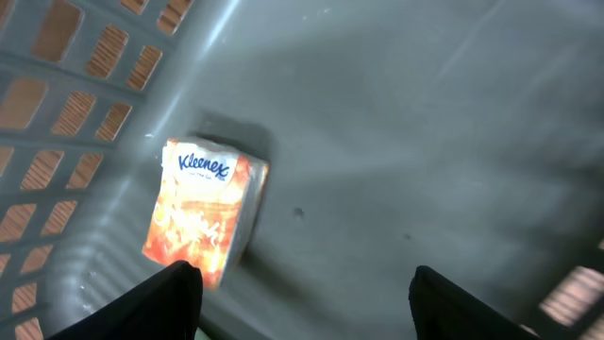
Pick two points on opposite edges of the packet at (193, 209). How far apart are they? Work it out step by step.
Physical size ≈ 5.4 cm
Opposite edges: (157, 200), (252, 226)
Apparent size = sqrt((252 - 157)^2 + (226 - 200)^2) = 98 px
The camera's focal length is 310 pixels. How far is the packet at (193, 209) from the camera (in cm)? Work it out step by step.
Depth = focal length * physical size / apparent size = 310 * 5.4 / 98 = 17.1 cm
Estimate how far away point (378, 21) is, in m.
0.166
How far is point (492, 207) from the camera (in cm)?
15.6
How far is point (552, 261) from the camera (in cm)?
14.4
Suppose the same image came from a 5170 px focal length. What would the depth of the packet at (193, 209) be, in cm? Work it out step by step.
Depth = focal length * physical size / apparent size = 5170 * 5.4 / 98 = 284.9 cm
